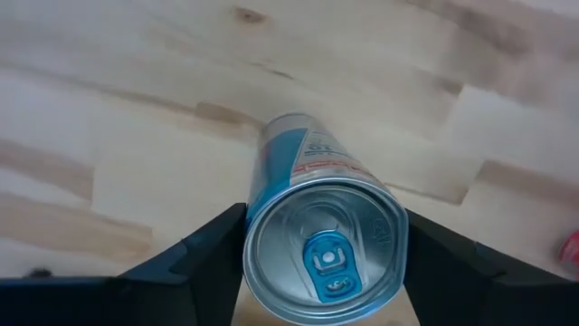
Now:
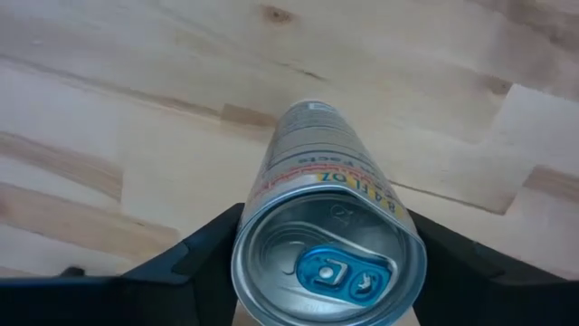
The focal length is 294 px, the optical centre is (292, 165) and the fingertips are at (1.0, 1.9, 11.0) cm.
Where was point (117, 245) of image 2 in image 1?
[87, 246]
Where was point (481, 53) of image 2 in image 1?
[438, 58]
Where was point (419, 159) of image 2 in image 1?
[384, 155]
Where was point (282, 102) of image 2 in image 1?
[256, 101]
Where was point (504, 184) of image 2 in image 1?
[458, 177]
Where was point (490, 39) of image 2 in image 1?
[445, 44]
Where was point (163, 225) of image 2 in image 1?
[137, 223]
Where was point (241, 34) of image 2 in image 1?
[214, 34]
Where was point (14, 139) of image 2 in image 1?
out of view
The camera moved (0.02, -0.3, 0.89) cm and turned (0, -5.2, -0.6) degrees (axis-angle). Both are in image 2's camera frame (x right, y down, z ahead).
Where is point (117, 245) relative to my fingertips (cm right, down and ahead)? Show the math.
In image 1: (87, 246)
Lens distortion: small
Corrected for the turn = (87, 246) rotated by (0, 5.2, 0.6) degrees = (124, 240)
Parallax in x = 124 - 117 = 7 px, too small to triangulate
Depth by eye ≈ 24.8 cm
Right of the camera = (x - centre x) × depth / focal length = (117 - 292) × 24.8 / 294 = -14.8 cm
Down from the camera = (y - centre y) × depth / focal length = (245 - 165) × 24.8 / 294 = 6.7 cm
From the fingertips = (right, down, depth) - fingertips = (-14.8, 6.7, 24.8) - (1.0, 1.9, 11.0) = (-15.8, 4.8, 13.8) cm
If I closed now, would that point be between the fingertips? no
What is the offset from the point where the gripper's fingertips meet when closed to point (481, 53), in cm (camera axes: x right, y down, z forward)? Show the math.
In image 1: (438, 58)
Lens distortion: small
Corrected for the turn = (438, 58) rotated by (0, 5.2, 0.6) degrees = (474, 54)
Parallax in x = 474 - 481 = -7 px, too small to triangulate
Depth by eye ≈ 18.1 cm
Right of the camera ≈ 11.8 cm
Down from the camera ≈ -7.0 cm
From the fingertips = (right, down, depth) - fingertips = (11.8, -7.0, 18.1) - (1.0, 1.9, 11.0) = (10.8, -8.9, 7.1) cm
If I closed now, would that point be between the fingertips? no
